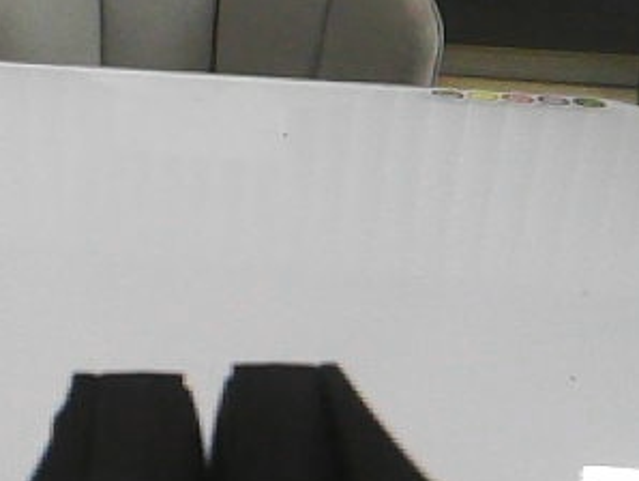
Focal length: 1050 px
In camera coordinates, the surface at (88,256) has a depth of 22.2 inches.
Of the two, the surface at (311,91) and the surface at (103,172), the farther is the surface at (311,91).
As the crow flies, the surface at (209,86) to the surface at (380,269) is 12.3 inches.
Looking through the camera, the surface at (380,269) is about 23.1 inches away.
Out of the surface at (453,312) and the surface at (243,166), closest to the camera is the surface at (453,312).
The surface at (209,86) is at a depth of 33.1 inches.
